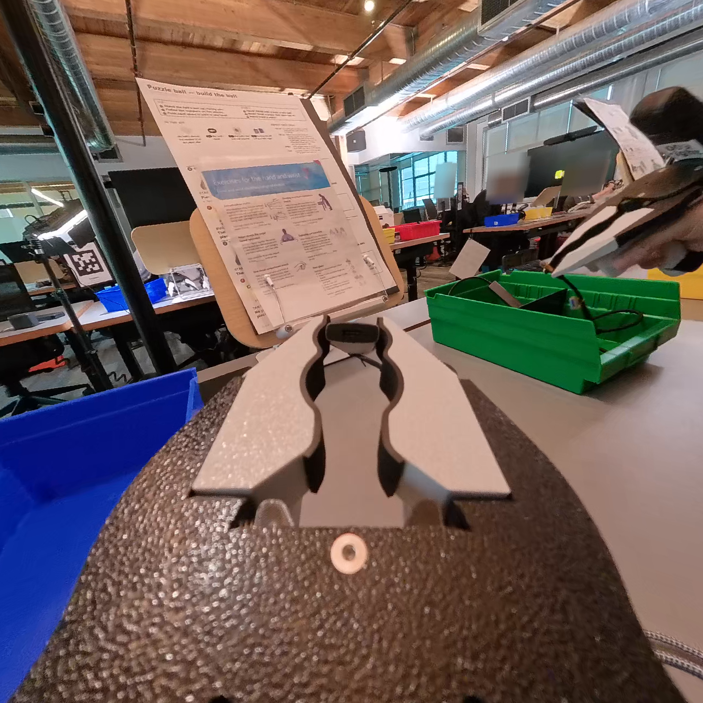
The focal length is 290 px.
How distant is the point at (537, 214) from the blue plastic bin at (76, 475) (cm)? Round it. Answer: 425cm
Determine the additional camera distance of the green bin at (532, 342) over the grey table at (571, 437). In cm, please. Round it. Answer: 8cm
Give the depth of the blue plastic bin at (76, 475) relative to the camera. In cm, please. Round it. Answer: 34cm
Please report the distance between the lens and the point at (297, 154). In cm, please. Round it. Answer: 54cm
